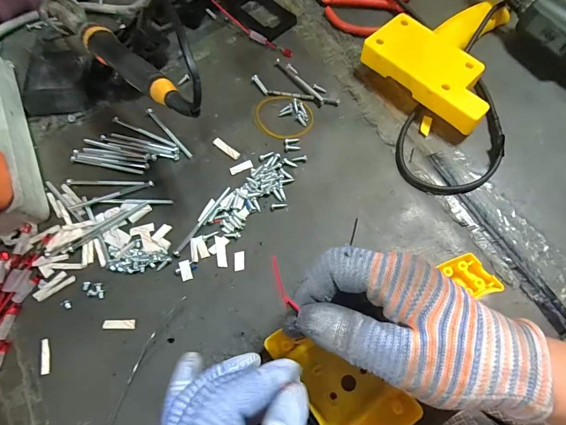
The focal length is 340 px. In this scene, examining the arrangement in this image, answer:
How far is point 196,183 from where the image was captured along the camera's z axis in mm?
319

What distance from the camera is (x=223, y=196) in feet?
1.015

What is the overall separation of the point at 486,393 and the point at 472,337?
1.00 inches

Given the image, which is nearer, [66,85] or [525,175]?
[525,175]

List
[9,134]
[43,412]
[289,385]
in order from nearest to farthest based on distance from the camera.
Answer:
[289,385] → [43,412] → [9,134]

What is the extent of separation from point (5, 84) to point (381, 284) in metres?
0.413

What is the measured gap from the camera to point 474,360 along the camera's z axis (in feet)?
0.483

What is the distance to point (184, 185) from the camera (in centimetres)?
32.2

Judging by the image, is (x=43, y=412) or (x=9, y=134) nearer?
(x=43, y=412)

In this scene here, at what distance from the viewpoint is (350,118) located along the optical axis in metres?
0.322

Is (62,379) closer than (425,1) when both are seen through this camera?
Yes

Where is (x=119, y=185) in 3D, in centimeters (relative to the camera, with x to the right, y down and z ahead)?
(-14.7, -2.5, 32.8)

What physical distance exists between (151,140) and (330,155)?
0.564 ft

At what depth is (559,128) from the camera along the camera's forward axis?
0.965 feet

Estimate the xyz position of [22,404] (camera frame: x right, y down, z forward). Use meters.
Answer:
(-0.192, 0.143, 0.276)

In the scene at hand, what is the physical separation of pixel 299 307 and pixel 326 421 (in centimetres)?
11.2

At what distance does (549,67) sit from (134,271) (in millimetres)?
427

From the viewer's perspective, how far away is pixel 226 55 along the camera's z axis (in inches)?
14.63

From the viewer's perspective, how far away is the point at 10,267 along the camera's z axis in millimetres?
312

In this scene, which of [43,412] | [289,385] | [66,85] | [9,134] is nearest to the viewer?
[289,385]

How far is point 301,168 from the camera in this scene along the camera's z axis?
0.310 meters

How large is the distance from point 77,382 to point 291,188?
22.3 cm

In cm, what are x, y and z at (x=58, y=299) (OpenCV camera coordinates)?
(-18.2, 7.1, 30.0)
